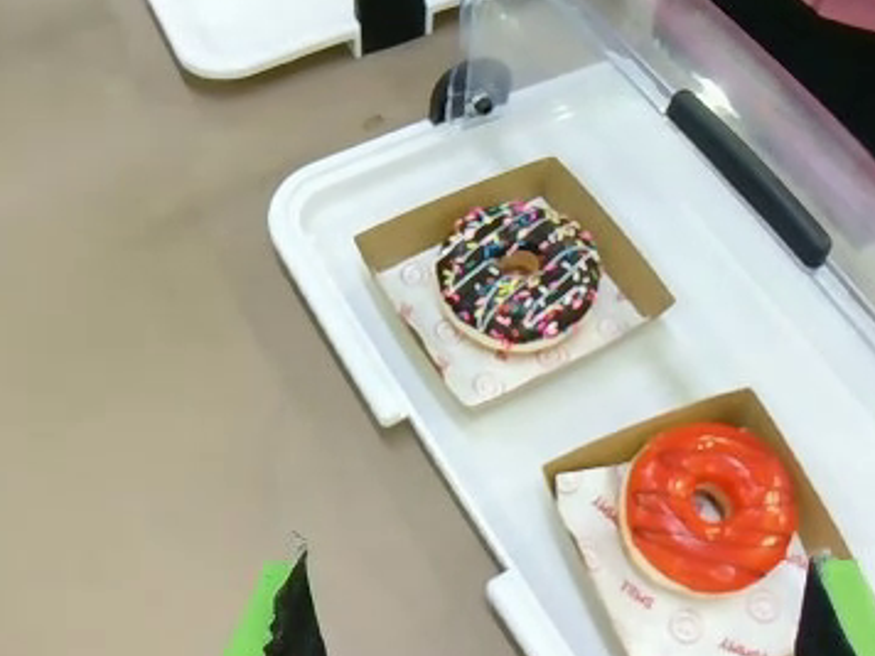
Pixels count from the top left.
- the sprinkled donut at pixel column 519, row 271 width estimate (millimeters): 89
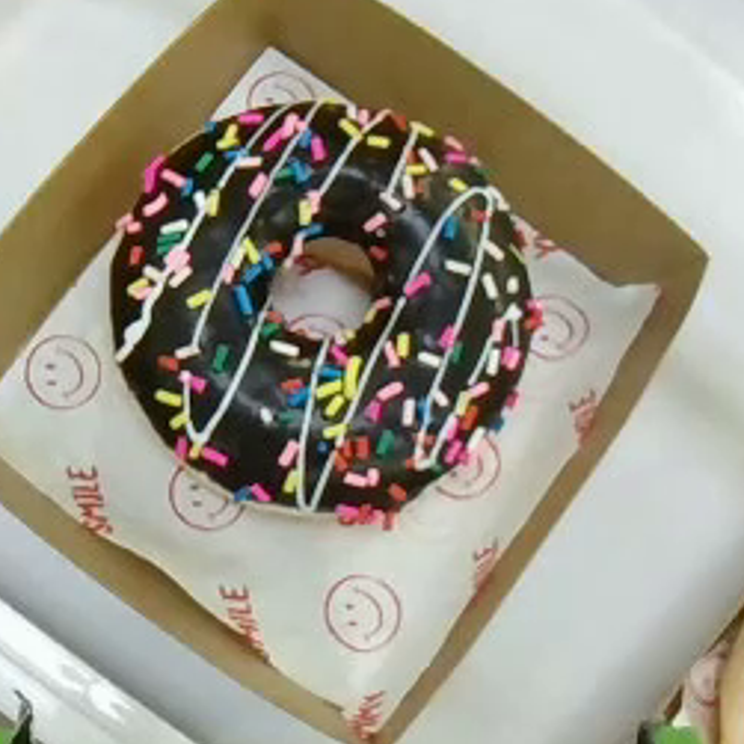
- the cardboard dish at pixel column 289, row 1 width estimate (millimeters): 132
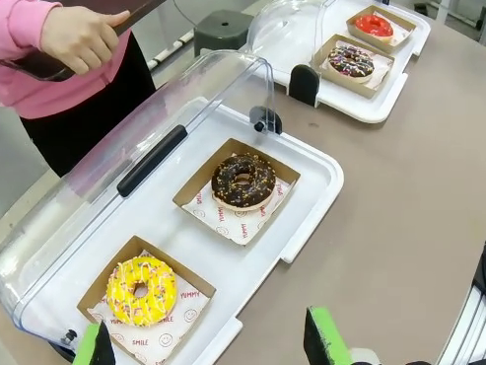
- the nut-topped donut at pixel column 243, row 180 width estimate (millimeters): 93
